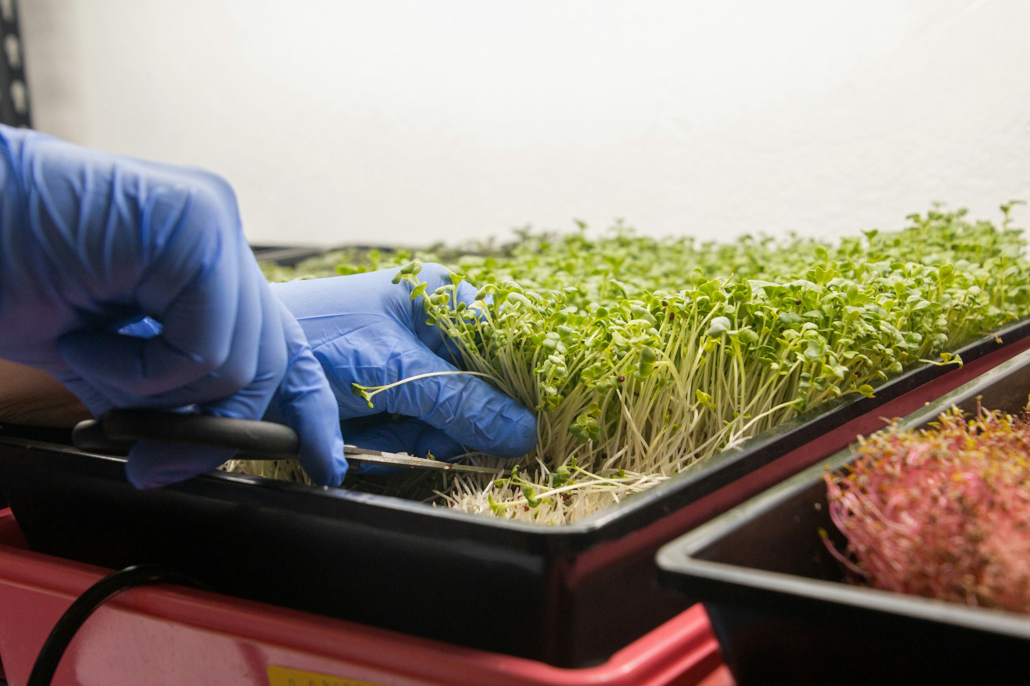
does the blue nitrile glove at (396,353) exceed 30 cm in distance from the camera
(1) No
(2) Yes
2
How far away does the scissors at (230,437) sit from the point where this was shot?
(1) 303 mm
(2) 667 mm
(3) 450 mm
1
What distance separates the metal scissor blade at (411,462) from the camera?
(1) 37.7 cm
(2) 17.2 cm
1
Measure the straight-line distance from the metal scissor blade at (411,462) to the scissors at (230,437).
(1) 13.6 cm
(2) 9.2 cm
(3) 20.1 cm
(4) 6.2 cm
2
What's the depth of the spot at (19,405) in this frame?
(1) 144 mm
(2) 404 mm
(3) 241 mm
2
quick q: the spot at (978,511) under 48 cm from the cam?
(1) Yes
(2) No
1
